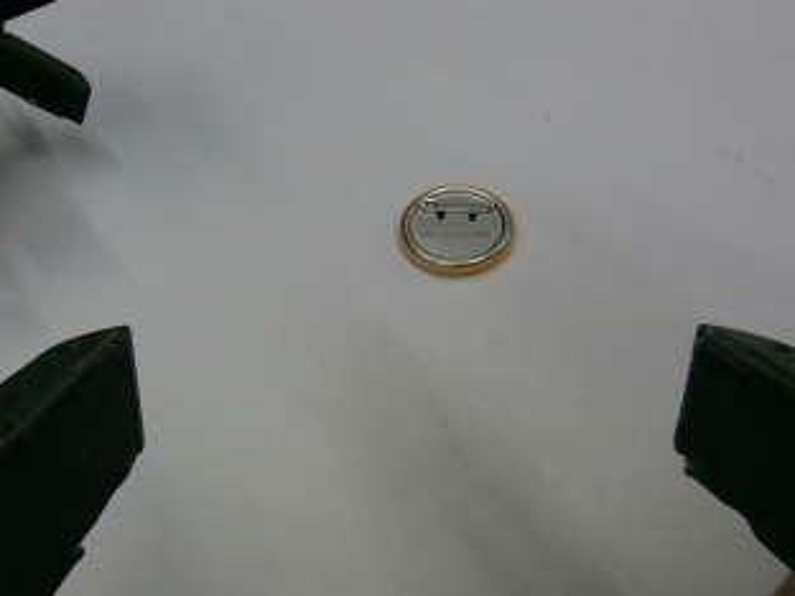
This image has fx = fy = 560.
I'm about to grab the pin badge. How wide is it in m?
0.042 m

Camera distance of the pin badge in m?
0.215 m

